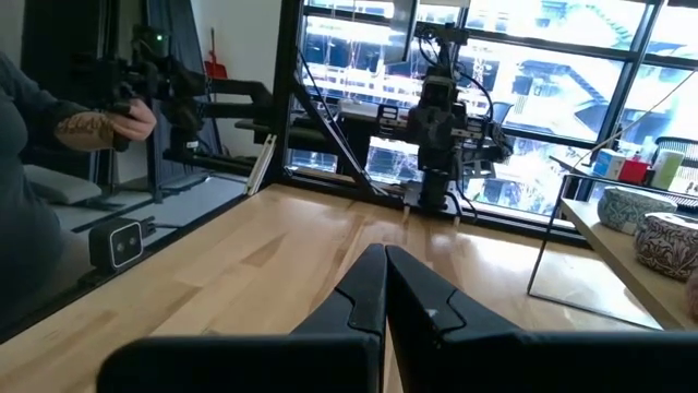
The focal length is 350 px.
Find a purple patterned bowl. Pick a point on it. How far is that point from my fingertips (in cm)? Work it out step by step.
Where the fingertips would meet: at (390, 257), depth ≈ 10.9 cm
Purple patterned bowl: at (668, 230), depth ≈ 26.3 cm
Ahead = object depth − fingertip depth = 26.3 − 10.9 = 15.4 cm
Right of the fingertips ≈ 22.4 cm
Down from the fingertips ≈ 0.7 cm
Straight-line distance = √(ahead² + right² + down²) = √(15.4² + 22.4² + 0.7²) = 27.2 cm
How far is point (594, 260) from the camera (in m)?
0.669
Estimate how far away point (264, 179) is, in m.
0.781
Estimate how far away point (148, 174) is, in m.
3.134
